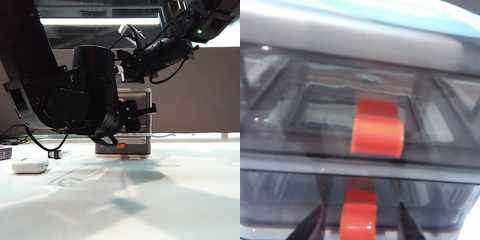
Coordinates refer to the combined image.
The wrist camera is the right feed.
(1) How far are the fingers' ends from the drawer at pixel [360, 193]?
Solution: about 0.9 cm
